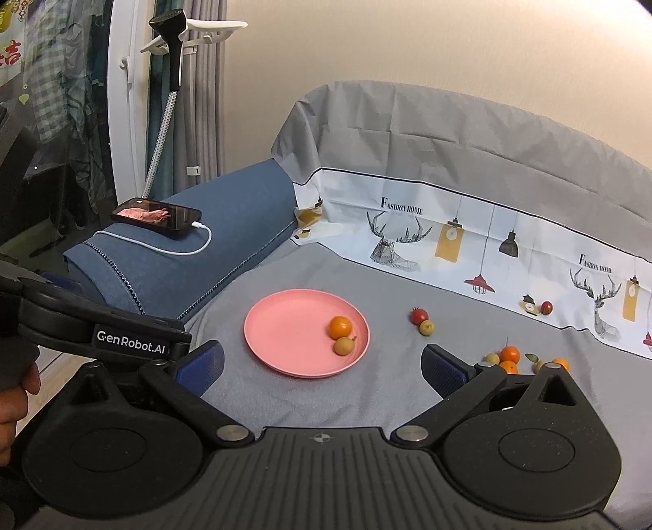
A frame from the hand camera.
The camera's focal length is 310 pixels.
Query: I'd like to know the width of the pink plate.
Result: approx. 197 millimetres
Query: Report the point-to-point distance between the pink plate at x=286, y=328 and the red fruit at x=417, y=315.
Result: approx. 240 millimetres
